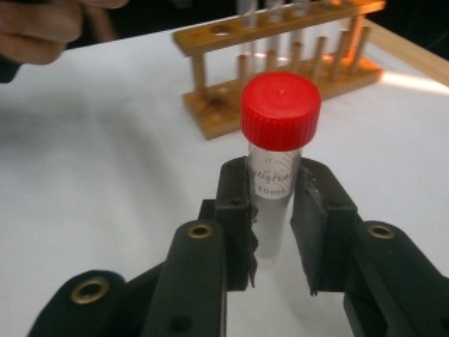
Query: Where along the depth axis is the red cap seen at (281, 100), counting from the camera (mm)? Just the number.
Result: 62
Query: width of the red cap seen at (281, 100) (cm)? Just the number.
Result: 1.5
